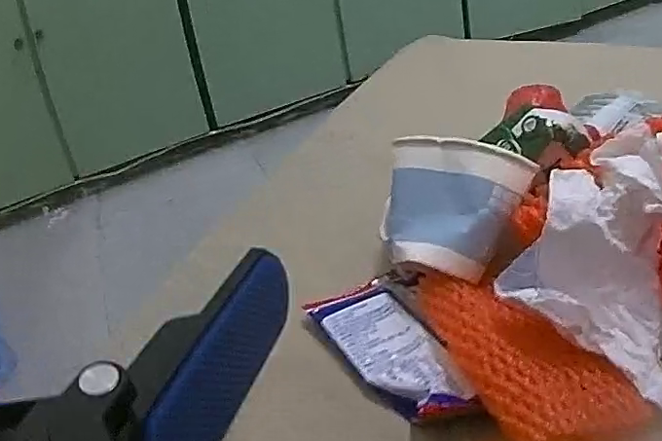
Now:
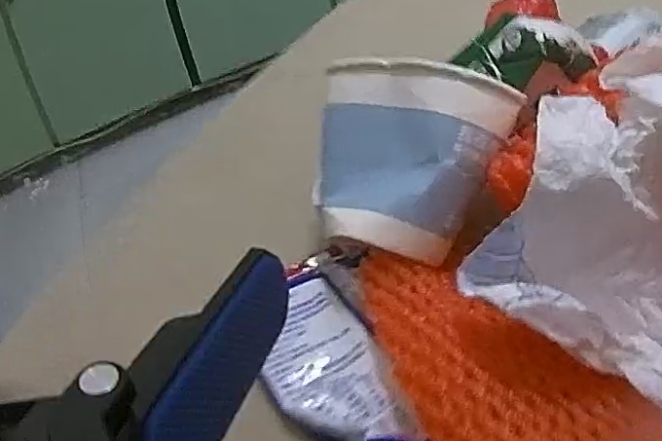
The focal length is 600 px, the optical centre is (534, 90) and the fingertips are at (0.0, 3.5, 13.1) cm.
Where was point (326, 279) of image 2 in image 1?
[390, 294]
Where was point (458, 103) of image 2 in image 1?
[491, 170]
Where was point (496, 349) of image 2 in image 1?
[519, 330]
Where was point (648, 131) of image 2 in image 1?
[621, 193]
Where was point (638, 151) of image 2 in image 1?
[614, 206]
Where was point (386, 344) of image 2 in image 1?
[442, 332]
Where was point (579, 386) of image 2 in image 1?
[573, 358]
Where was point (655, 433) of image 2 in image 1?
[623, 390]
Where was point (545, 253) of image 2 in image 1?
[552, 271]
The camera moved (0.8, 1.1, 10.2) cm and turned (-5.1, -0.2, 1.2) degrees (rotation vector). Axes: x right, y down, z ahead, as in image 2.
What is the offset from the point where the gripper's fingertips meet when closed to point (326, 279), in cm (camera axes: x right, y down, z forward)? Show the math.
In image 1: (390, 294)
Lens distortion: too large to triangulate
Estimated depth ~ 22.5 cm
Right of the camera ~ -8.5 cm
Down from the camera ~ 7.7 cm
Offset = (right, down, depth) - fingertips = (-8.5, 7.7, 22.5) - (0.0, 3.5, 13.1) = (-8.5, 4.2, 9.4) cm
Would closing now pinch that exact spot? no
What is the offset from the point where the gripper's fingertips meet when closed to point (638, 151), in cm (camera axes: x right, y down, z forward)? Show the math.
In image 1: (614, 206)
Lens distortion: too large to triangulate
Estimated depth ~ 16.9 cm
Right of the camera = (x - centre x) * depth / focal length = (638 - 534) * 16.9 / 600 = 2.9 cm
Down from the camera = (y - centre y) * depth / focal length = (151 - 90) * 16.9 / 600 = 1.7 cm
Offset = (right, down, depth) - fingertips = (2.9, 1.7, 16.9) - (0.0, 3.5, 13.1) = (2.9, -1.8, 3.8) cm
Would closing now pinch that exact spot? no
